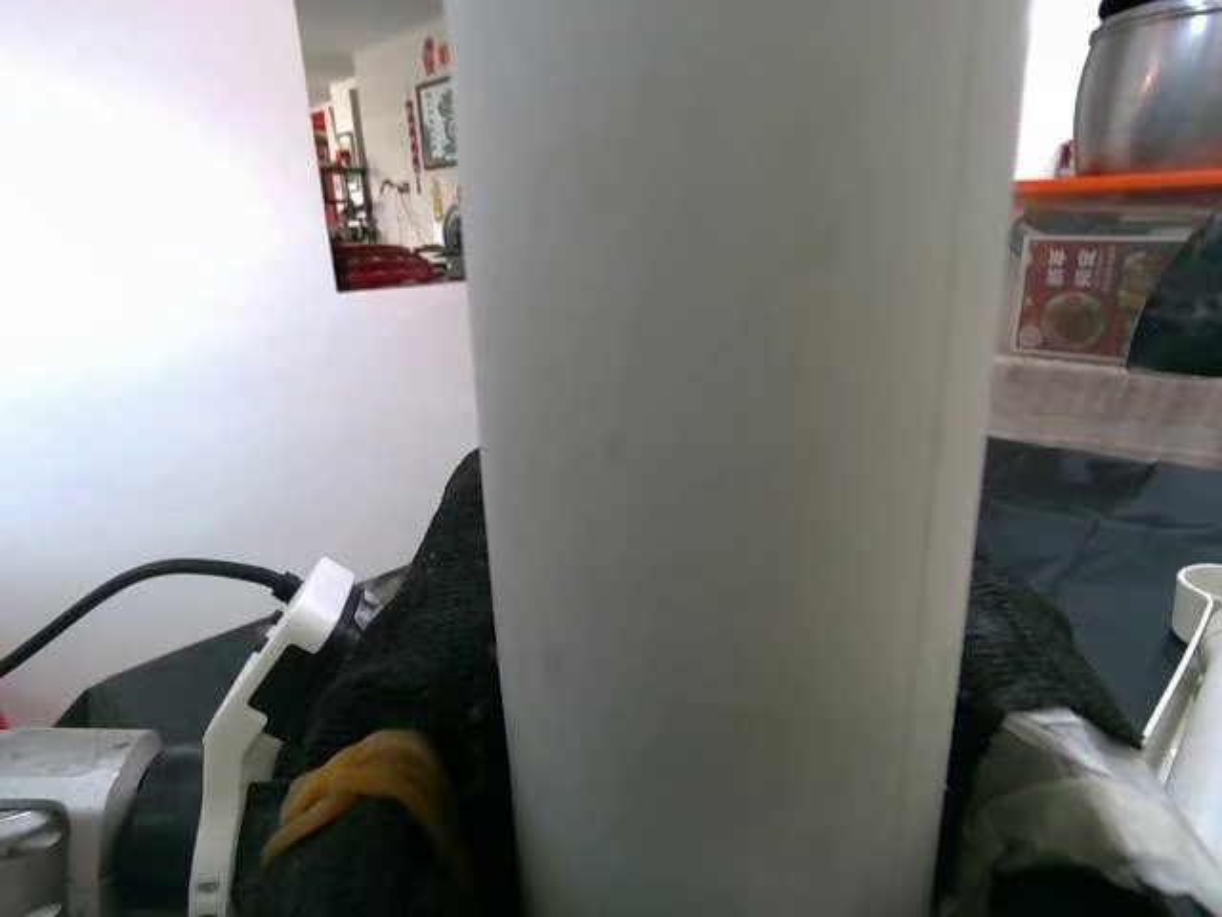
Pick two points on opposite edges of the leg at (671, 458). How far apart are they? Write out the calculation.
Actual size ≈ 4.1 cm
Endpoints: (484, 458), (982, 458)
Size in pixels = 982 - 484 = 498 px
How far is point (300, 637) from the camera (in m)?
0.21
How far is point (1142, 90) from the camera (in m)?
1.08
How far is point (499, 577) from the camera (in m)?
0.06
